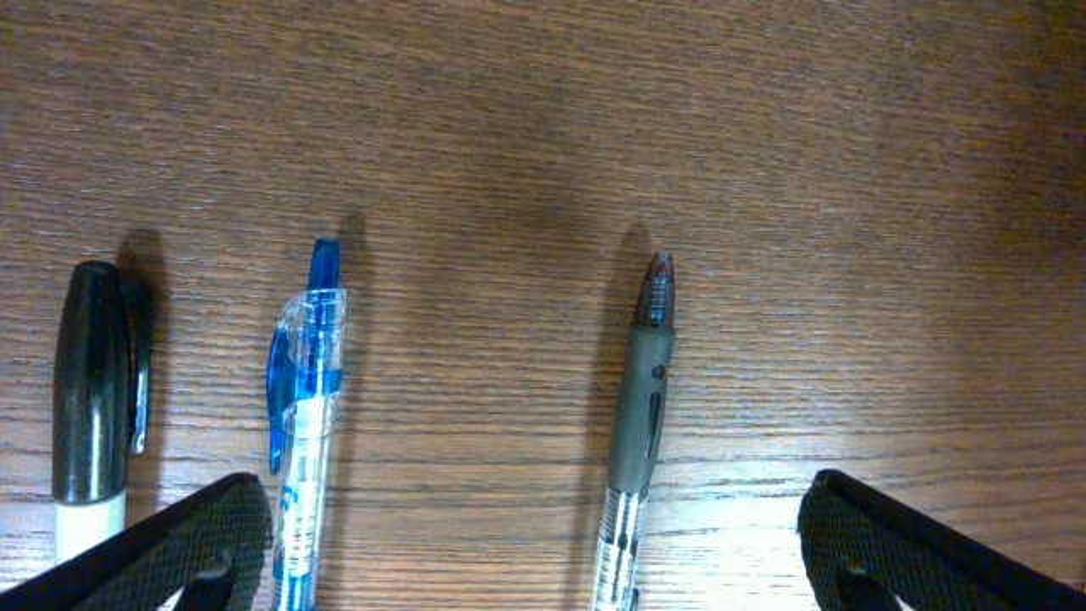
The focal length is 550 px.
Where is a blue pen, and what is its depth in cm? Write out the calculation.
Pixel: (307, 341)
Endpoints: (270, 422), (332, 427)
Size in pixels = √((332 − 270)² + (427 − 422)²) = 62 px
Physical size ≈ 1.4 cm
Distance = focal length × physical size / size in pixels = 550 × 1.4 / 62 = 12.4 cm
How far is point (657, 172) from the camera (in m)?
0.128
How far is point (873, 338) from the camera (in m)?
0.141
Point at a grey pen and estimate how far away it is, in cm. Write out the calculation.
Pixel: (650, 338)
Endpoints: (614, 428), (659, 435)
Size in pixels = √((659 − 614)² + (435 − 428)²) = 46 px
Physical size ≈ 1.1 cm
Distance = focal length × physical size / size in pixels = 550 × 1.1 / 46 = 13.2 cm
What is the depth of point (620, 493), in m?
0.130
